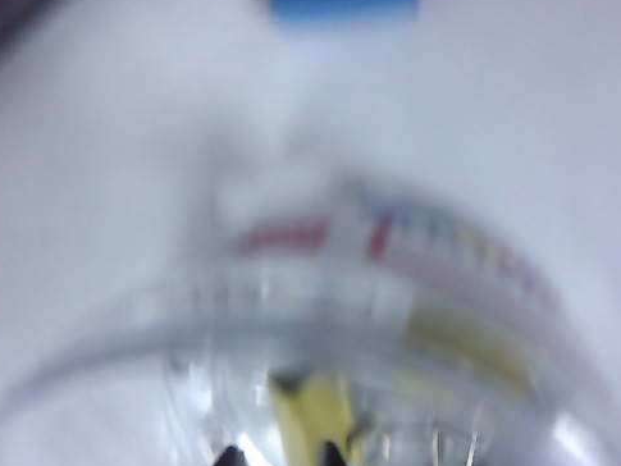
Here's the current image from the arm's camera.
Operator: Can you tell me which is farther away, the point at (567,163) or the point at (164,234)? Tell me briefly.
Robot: The point at (164,234), I'd say.
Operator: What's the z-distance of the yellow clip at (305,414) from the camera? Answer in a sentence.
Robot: I'd say 13.1 centimeters.
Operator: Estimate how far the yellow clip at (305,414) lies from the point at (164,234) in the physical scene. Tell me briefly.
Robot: Close to 5.1 centimeters.
